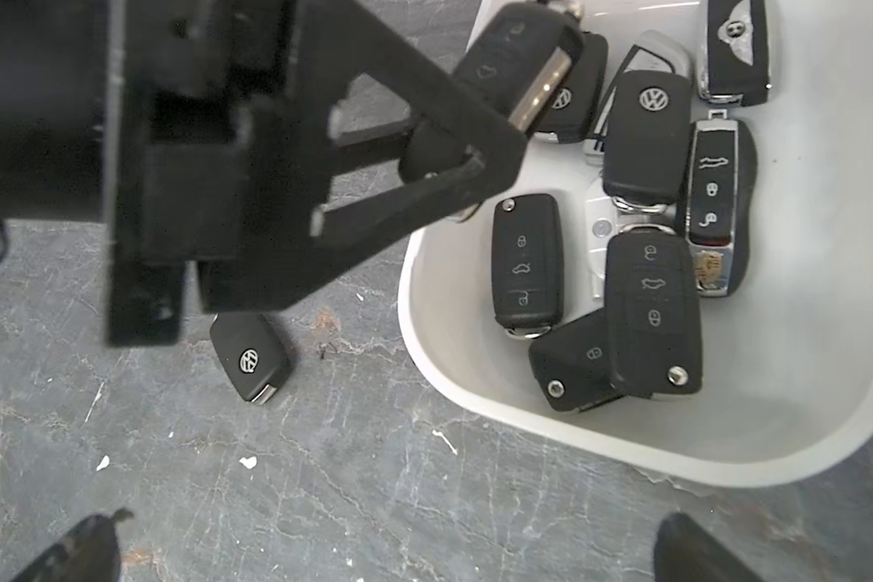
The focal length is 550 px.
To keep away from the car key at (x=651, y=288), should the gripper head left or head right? left
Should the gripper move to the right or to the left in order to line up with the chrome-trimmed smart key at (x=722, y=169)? right
